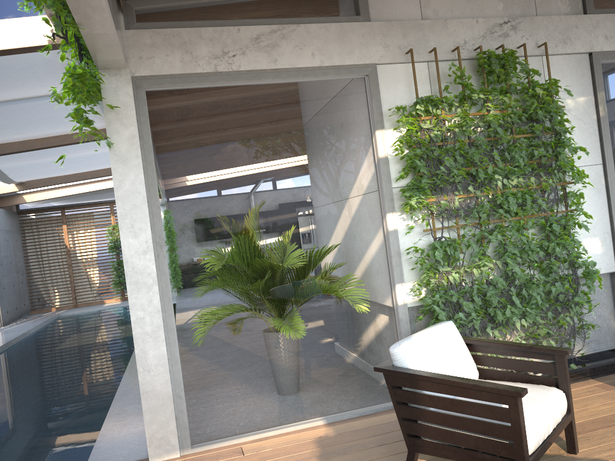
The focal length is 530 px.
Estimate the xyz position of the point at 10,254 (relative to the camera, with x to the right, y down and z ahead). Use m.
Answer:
(-8.16, 0.65, 14.63)

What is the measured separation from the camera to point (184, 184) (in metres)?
3.79

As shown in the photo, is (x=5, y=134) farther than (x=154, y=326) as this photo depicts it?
Yes

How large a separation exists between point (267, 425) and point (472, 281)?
189cm

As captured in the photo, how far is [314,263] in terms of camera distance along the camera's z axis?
4.00 meters

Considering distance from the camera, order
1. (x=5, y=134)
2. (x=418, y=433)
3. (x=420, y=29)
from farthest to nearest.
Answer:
(x=5, y=134) → (x=420, y=29) → (x=418, y=433)

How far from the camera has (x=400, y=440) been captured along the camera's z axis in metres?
3.48

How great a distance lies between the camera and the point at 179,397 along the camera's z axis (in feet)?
12.2

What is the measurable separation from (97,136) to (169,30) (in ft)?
3.25

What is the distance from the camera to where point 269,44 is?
3.91 metres

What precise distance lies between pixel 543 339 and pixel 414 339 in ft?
6.02

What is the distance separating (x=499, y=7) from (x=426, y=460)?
3569 mm

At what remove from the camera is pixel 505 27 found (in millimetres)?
4386

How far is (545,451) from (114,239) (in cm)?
1526

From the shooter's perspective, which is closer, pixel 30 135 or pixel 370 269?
pixel 370 269

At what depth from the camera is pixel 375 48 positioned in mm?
4107

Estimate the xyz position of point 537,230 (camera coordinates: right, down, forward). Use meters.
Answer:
(1.92, 0.00, 4.44)

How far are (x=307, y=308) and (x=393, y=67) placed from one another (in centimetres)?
199

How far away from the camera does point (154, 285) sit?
145 inches

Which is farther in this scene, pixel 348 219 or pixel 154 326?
pixel 348 219

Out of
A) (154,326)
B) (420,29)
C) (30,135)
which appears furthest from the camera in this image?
(30,135)

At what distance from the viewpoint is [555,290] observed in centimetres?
421

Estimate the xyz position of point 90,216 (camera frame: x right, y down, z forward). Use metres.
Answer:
(-6.65, -0.43, 16.35)
